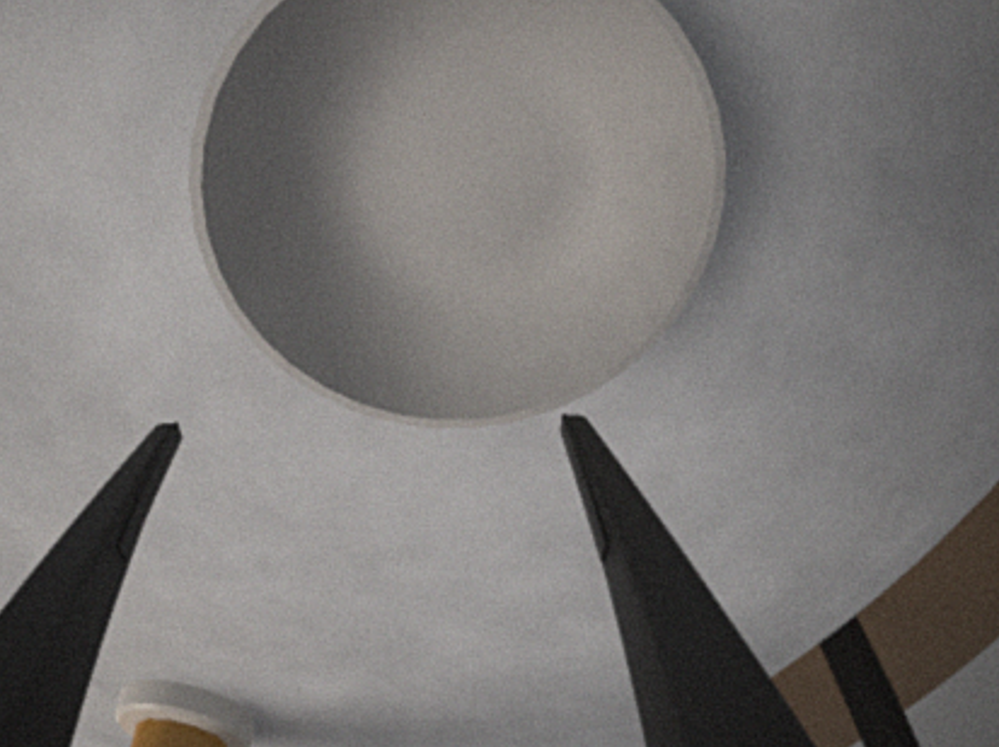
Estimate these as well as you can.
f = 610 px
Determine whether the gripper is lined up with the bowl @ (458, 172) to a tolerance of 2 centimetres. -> No
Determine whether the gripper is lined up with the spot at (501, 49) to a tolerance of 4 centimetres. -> No
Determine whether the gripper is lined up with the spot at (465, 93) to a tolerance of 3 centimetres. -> No
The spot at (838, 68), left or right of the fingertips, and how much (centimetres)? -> 13.8 centimetres right, roughly.
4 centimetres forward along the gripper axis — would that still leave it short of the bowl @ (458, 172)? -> Yes
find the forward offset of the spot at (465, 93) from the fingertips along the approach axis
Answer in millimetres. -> Something like 68 millimetres.
